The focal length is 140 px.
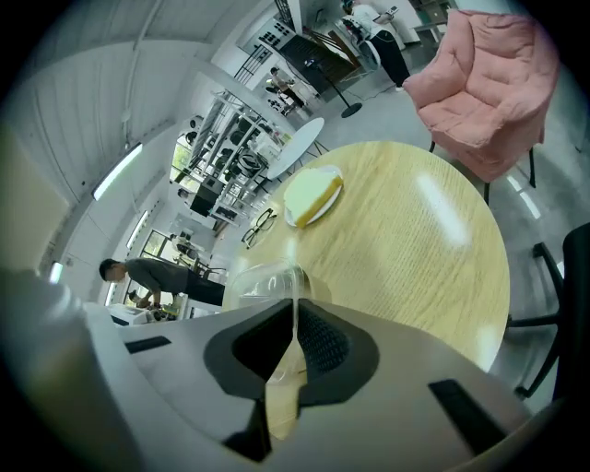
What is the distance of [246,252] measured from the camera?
0.414 meters

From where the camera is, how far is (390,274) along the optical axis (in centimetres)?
12.1

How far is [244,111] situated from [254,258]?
320.0 cm

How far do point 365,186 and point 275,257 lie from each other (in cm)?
21.7

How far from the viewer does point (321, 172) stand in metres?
0.248

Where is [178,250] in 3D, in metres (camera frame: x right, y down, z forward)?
(-4.047, 0.623, 3.972)

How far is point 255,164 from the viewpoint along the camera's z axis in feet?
7.449

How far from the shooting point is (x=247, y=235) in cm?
42.9

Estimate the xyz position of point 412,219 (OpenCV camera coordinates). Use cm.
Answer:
(12.8, -1.4, 12.7)

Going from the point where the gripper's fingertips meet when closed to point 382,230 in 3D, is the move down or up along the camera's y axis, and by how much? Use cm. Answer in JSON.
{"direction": "up", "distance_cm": 5.6}

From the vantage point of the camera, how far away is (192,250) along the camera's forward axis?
430.3 cm

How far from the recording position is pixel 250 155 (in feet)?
7.469

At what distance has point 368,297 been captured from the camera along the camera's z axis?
0.127m

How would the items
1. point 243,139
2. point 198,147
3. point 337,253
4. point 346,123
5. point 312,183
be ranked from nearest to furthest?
point 337,253 < point 312,183 < point 346,123 < point 243,139 < point 198,147

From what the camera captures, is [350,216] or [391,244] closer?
[391,244]

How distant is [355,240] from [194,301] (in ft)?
3.903

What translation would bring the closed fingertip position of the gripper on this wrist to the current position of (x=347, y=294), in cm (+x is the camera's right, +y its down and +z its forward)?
(6.5, 1.8, 3.9)

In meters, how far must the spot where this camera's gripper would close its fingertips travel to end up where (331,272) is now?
0.086

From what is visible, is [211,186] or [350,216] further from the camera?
[211,186]

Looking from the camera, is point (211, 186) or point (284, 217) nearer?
point (284, 217)

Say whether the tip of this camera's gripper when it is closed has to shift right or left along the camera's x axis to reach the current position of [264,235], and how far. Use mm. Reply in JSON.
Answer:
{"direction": "left", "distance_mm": 80}

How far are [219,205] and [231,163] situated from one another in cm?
103.3

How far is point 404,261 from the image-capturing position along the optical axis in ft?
0.382

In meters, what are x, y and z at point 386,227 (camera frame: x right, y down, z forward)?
(0.106, -0.006, 0.147)

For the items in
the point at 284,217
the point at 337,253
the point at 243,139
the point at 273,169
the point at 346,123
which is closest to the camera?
the point at 337,253

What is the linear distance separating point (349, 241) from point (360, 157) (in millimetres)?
170

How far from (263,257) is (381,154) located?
324mm
